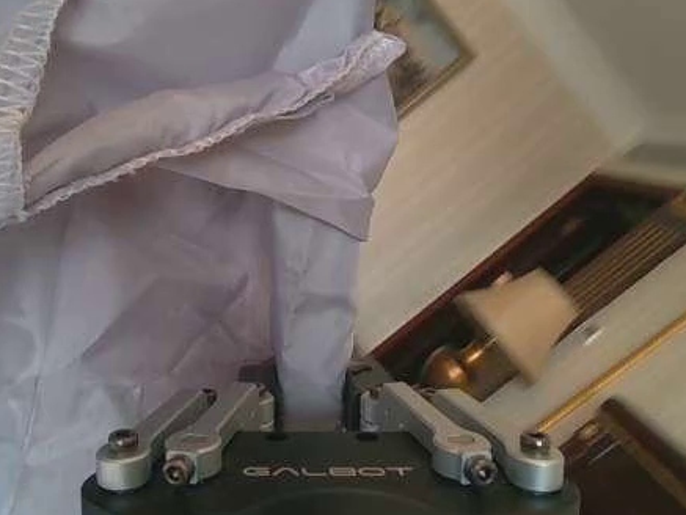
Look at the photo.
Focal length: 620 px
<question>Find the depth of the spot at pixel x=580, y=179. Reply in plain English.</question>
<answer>About 3.74 m from the camera.</answer>
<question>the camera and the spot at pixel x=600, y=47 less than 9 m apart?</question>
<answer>yes</answer>
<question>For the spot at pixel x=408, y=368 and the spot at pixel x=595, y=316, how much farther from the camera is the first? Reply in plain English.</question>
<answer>1.08 m more distance.</answer>
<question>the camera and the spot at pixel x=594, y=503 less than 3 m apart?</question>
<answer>yes</answer>
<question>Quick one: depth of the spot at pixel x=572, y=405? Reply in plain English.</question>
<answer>It's roughly 2.26 m from the lens.</answer>
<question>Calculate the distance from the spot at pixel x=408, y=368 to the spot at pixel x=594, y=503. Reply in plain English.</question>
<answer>~1.92 m</answer>
